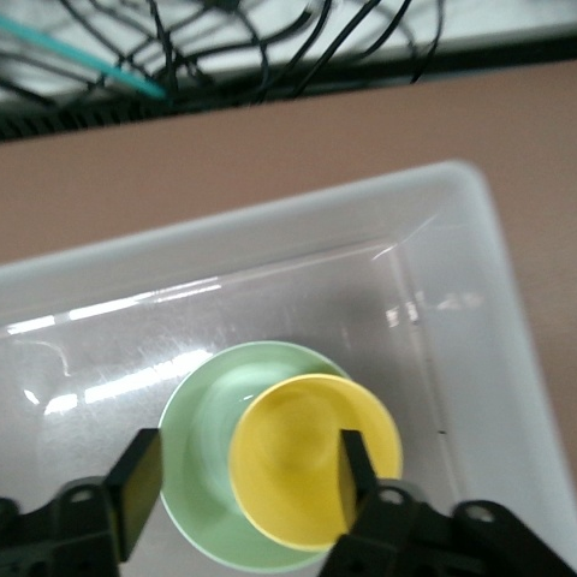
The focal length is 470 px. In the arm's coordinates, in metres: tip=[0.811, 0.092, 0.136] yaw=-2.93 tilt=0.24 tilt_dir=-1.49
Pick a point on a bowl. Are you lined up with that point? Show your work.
Bowl: pixel (198, 416)
Spot straight below the gripper: (253, 437)
Offset right in the image ≈ -0.036 m
Offset up in the image ≈ 0.006 m
Image right, in the arm's axes = (cos(yaw), sin(yaw)) = (cos(-2.93), sin(-2.93)) = (-0.978, -0.210)
Image up, in the arm's axes = (-sin(yaw), cos(yaw)) = (0.210, -0.978)
Move = offset right × image right + offset up × image up = -0.036 × (-0.978, -0.210) + 0.006 × (0.210, -0.978) = (0.036, 0.002) m
Goal = tip + move = (0.811, 0.092) + (0.036, 0.002) = (0.847, 0.094) m
Length of the move = √(0.036² + 0.002²) = 0.036 m
Lined up (within 0.02 m)? 0.036 ≥ 0.02, so no
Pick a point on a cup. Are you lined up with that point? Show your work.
Cup: pixel (299, 444)
Spot straight below the gripper: (253, 437)
Offset right in the image ≈ 0.025 m
Offset up in the image ≈ -0.007 m
Image right, in the arm's axes = (cos(yaw), sin(yaw)) = (cos(-2.93), sin(-2.93)) = (-0.978, -0.210)
Image up, in the arm's axes = (-sin(yaw), cos(yaw)) = (0.210, -0.978)
Move = offset right × image right + offset up × image up = 0.025 × (-0.978, -0.210) + (-0.007) × (0.210, -0.978) = (-0.026, 0.002) m
Goal = tip + move = (0.811, 0.092) + (-0.026, 0.002) = (0.785, 0.094) m
Length of the move = √((-0.026)² + 0.002²) = 0.026 m
Lined up (within 0.02 m)? 0.026 ≥ 0.02, so no
